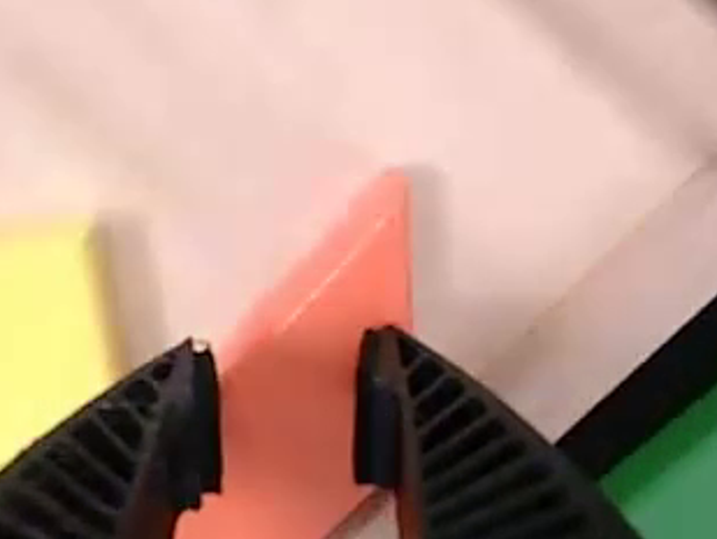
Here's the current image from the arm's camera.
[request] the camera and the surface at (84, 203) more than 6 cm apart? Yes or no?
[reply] yes
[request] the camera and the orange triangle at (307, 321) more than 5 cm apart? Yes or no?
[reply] yes
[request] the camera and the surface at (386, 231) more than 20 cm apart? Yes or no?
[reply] no
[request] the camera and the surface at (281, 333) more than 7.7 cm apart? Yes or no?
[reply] yes
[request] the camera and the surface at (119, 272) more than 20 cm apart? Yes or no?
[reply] no
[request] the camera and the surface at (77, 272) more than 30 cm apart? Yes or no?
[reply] no
